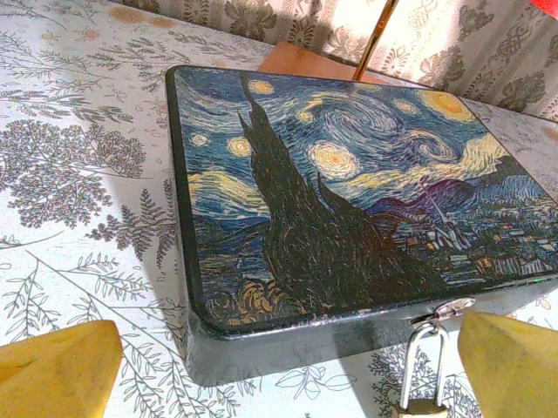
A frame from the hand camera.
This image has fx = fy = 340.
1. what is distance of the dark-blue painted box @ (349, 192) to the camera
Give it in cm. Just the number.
18.1
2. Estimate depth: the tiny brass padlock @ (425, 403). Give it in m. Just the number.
0.183
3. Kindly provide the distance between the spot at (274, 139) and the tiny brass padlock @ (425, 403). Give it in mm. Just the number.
167
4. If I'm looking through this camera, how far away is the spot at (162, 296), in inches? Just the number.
8.2
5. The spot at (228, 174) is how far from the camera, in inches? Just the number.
6.6
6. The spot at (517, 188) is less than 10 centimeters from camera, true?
No.
